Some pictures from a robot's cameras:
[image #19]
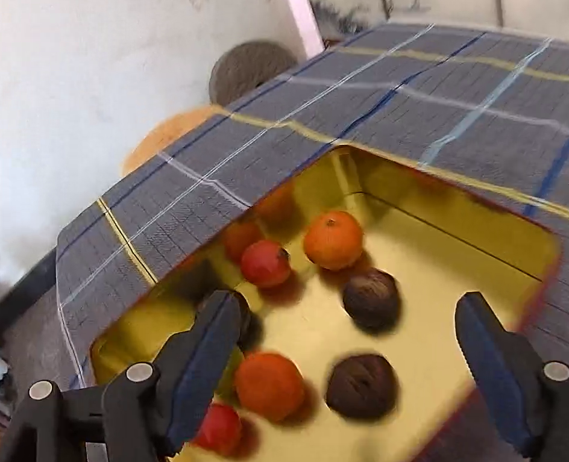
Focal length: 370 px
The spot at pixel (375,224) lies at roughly 0.26m from the camera.
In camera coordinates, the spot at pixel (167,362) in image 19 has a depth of 0.08m.
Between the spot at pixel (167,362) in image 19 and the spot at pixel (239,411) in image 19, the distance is 0.15m.
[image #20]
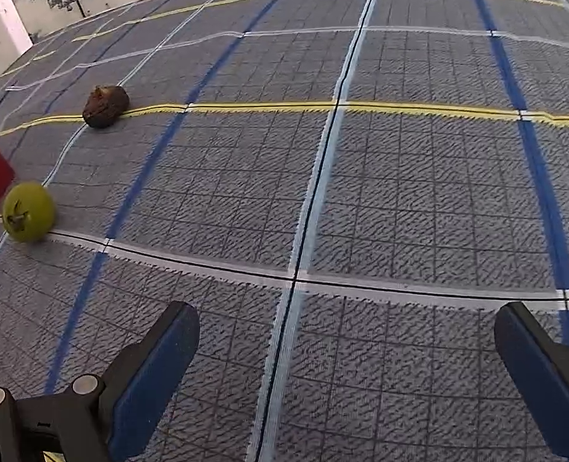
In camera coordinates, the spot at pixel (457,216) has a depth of 0.14m.
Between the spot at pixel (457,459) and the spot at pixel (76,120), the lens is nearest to the spot at pixel (457,459).
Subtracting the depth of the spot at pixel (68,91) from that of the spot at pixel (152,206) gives -0.15m.
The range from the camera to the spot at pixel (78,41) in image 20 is 0.47m.
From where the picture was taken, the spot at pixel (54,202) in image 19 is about 1.50m away.
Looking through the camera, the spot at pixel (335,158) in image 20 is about 0.18m away.
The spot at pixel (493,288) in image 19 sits 0.19m from the camera.
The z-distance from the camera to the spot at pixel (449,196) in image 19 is 0.20m.
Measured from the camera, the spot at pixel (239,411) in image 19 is 0.20m away.
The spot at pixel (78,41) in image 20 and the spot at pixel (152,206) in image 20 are 0.47m apart.
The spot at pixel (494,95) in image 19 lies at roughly 0.33m from the camera.
